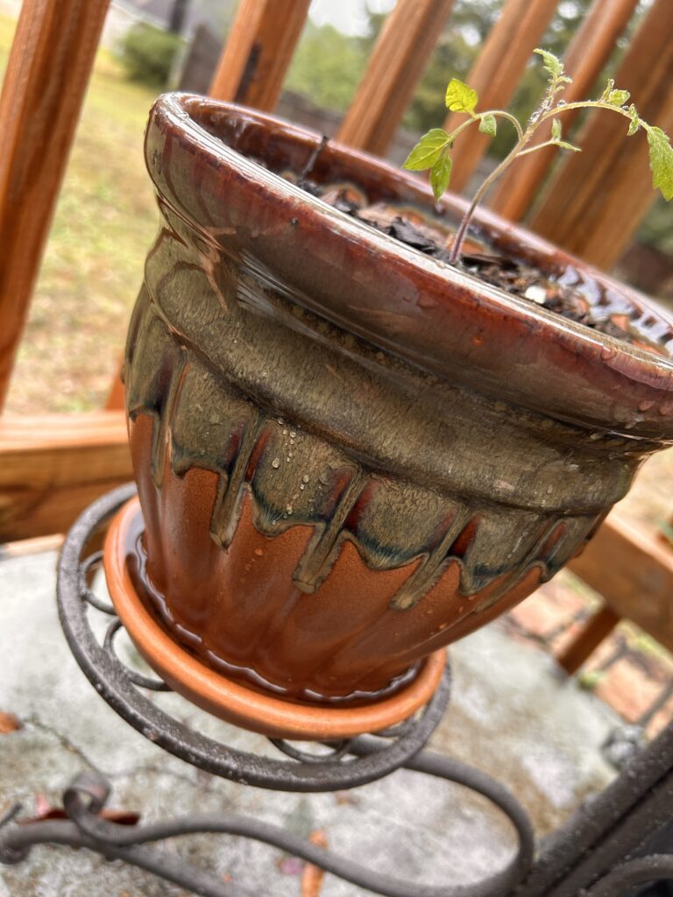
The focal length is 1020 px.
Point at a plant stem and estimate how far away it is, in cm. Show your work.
Pixel: (520, 151)
Endpoints: (449, 263), (591, 100)
Size in the image = √((591 − 449)² + (263 − 100)²) = 216 px
Real size ≈ 10.6 cm
Depth = focal length × real size / size in the image = 1020 × 10.6 / 216 = 50.1 cm
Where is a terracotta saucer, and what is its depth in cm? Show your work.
Pixel: (233, 692)
Endpoints: (112, 600), (386, 726)
Size in the image = √((386 − 112)² + (726 − 600)²) = 302 px
Real size ≈ 15.5 cm
Depth = focal length × real size / size in the image = 1020 × 15.5 / 302 = 52.4 cm
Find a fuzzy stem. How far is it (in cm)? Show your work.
Pixel: (483, 193)
Endpoints: (449, 263), (527, 130)
Size in the image = √((527 − 449)² + (263 − 130)²) = 154 px
Real size ≈ 7.7 cm
Depth = focal length × real size / size in the image = 1020 × 7.7 / 154 = 51.0 cm
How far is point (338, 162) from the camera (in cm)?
62.1
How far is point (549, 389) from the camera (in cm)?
42.1
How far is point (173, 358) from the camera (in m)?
0.48
